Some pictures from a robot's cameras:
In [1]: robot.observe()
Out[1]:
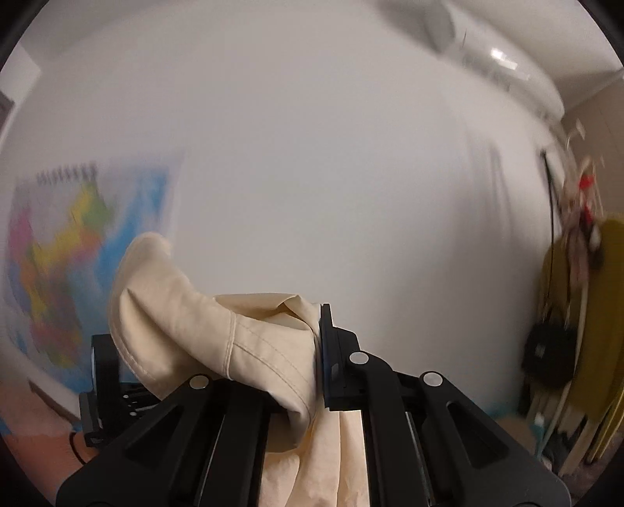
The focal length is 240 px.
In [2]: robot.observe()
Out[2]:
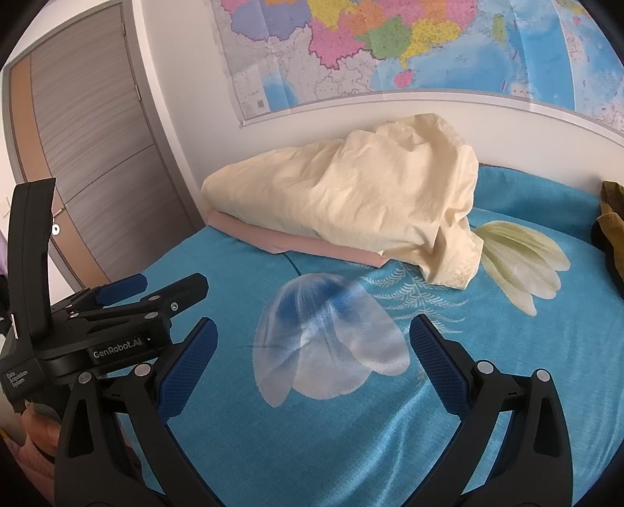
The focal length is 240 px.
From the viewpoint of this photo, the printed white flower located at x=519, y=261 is 0.176m away.
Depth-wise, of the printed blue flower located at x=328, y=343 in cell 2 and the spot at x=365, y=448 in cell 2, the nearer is the spot at x=365, y=448 in cell 2.
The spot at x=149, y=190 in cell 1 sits 0.382m from the camera.
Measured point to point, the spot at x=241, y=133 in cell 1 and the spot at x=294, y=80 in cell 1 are 0.199m apart.
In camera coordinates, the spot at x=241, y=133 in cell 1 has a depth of 0.422m.
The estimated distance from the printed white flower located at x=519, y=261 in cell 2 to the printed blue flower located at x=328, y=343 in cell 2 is 0.207m.
